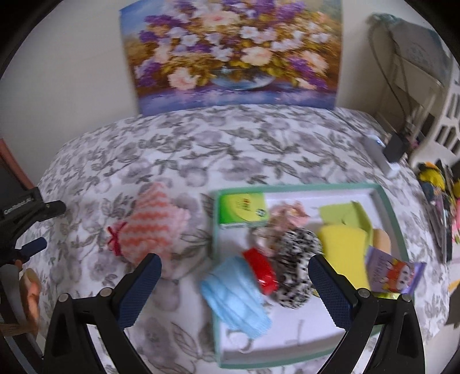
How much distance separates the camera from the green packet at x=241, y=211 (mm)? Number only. 232
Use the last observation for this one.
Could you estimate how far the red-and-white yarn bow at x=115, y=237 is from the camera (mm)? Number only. 224
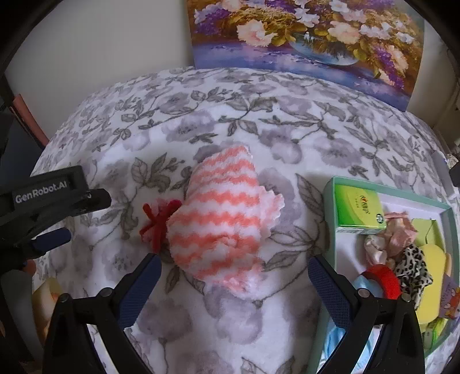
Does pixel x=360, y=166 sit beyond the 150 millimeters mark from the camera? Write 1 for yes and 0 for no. 1
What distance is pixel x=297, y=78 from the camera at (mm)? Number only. 301
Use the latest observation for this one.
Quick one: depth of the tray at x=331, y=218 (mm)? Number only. 145
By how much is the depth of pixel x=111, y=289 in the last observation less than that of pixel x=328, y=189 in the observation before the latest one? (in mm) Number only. 188
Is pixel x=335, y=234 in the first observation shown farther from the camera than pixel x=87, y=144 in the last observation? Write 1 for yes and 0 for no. 0
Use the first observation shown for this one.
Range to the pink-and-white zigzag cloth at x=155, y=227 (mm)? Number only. 224
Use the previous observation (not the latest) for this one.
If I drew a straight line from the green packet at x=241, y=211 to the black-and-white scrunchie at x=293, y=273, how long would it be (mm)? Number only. 104
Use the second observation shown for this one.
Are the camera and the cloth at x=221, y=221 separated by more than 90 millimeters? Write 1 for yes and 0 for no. 1
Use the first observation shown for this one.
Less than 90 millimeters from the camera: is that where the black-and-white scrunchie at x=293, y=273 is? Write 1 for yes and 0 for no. 0
